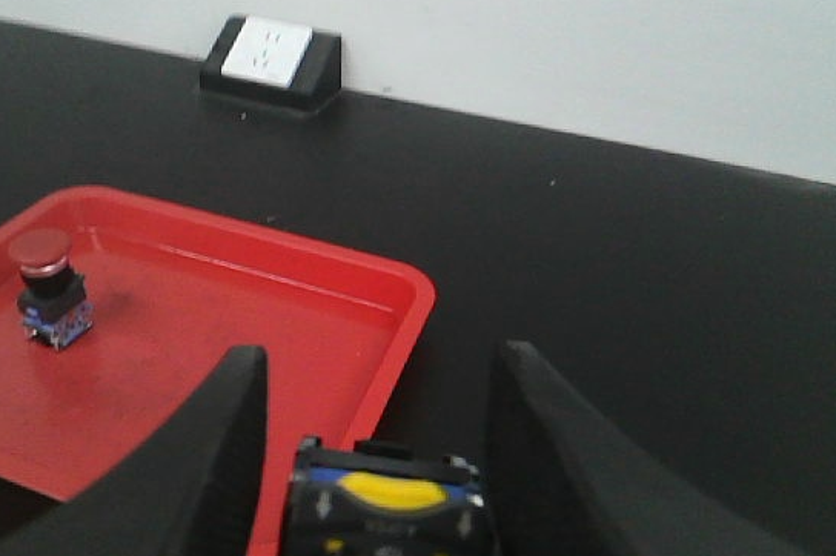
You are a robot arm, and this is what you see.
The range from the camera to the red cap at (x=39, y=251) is 48.4 cm.
